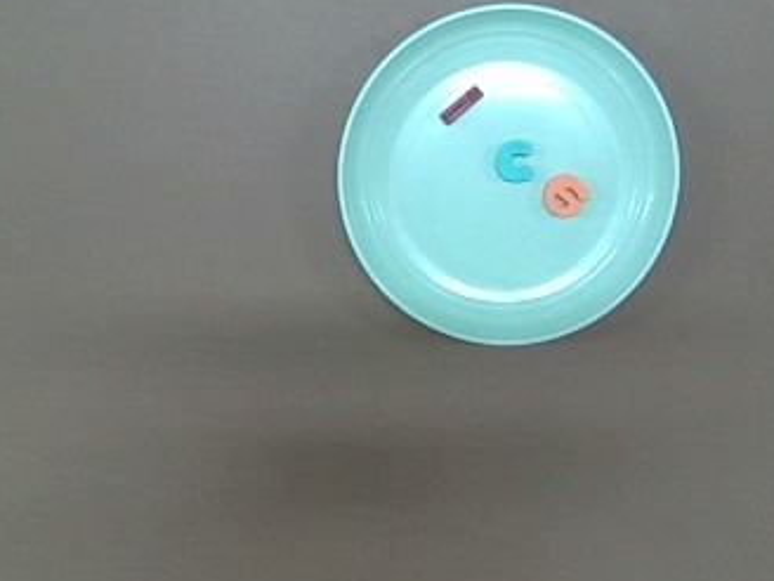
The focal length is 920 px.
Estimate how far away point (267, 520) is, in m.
0.593
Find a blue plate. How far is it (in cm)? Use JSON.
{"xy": [492, 258], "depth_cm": 55.5}
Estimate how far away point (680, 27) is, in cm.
53.5
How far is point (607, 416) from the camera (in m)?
0.577
